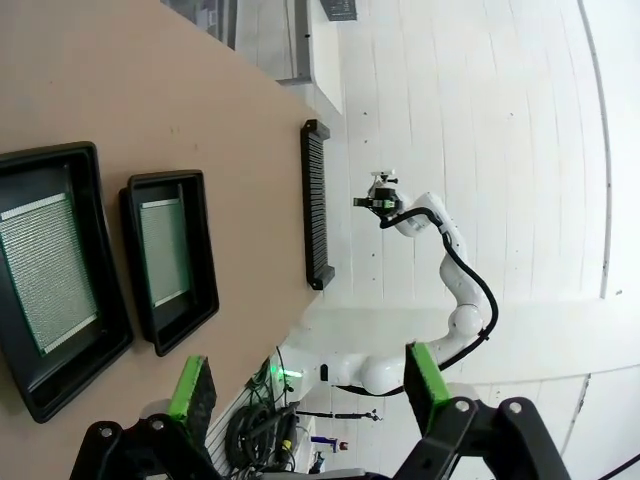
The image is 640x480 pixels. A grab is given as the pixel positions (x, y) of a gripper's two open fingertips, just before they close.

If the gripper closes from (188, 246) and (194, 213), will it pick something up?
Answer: No

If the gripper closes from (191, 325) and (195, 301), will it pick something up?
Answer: No

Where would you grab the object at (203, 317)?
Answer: [[175, 159], [175, 194]]

